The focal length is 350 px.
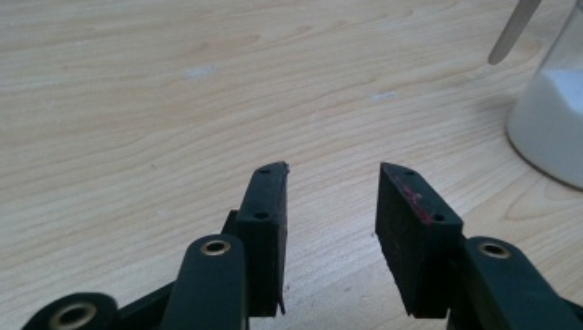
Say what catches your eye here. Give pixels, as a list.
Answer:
- pale utensil handle (517, 17)

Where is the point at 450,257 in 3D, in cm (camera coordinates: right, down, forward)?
(3.3, 1.9, 7.2)

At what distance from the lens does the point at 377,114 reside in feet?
0.724

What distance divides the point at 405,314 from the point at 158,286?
0.308 ft

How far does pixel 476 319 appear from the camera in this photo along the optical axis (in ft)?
0.212

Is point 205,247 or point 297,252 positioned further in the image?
point 297,252

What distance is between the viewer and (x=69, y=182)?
0.168m

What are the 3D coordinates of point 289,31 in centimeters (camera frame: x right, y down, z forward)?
(-0.1, -11.2, 30.0)

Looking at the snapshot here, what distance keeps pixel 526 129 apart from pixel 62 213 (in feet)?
0.781

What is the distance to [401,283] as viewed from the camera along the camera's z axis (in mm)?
84

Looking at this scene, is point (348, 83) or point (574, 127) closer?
point (574, 127)

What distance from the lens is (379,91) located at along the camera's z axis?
23.9cm

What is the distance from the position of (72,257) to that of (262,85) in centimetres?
14.9

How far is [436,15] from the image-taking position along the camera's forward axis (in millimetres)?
346

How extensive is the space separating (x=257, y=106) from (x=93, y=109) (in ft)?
0.316

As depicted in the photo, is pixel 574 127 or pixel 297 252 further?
pixel 574 127

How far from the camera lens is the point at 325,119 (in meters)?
0.214

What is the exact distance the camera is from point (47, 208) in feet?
0.515
